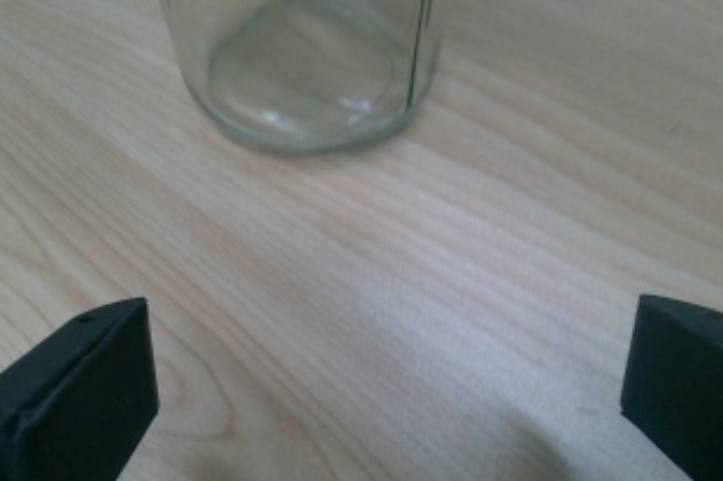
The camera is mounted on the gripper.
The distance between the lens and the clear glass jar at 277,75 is 0.169 meters.
